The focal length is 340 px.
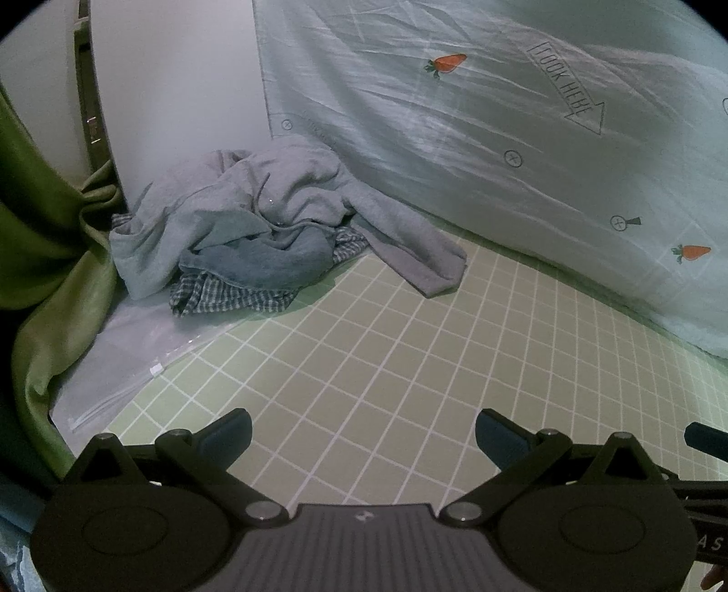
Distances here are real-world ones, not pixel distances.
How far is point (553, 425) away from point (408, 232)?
1.111ft

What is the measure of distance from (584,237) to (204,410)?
567 millimetres

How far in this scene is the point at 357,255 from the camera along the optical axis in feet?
1.684

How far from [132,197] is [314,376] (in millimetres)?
457

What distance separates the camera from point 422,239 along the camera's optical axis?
1.608 ft

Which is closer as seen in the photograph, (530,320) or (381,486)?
(381,486)

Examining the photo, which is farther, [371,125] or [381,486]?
[371,125]

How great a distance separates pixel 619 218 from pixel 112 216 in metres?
0.780

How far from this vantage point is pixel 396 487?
0.273 meters

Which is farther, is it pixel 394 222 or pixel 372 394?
pixel 394 222

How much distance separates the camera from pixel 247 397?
13.01 inches

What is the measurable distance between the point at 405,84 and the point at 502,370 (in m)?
0.453

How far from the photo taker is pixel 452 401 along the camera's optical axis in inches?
13.36

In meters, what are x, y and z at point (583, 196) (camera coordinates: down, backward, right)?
(-0.196, -0.393, 0.326)

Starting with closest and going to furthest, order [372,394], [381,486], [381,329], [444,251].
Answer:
1. [381,486]
2. [372,394]
3. [381,329]
4. [444,251]

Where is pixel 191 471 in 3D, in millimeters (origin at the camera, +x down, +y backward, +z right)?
(34, -71, -41)

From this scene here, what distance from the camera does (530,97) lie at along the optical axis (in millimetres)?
341

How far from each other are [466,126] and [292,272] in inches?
13.49

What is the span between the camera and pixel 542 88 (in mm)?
320

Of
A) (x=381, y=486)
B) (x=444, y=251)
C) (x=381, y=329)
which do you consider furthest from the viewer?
(x=444, y=251)

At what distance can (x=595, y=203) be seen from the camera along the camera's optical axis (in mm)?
387

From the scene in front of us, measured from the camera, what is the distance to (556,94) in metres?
0.314

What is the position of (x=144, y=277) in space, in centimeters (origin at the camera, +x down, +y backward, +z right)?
(-7.2, -39.9, -29.6)
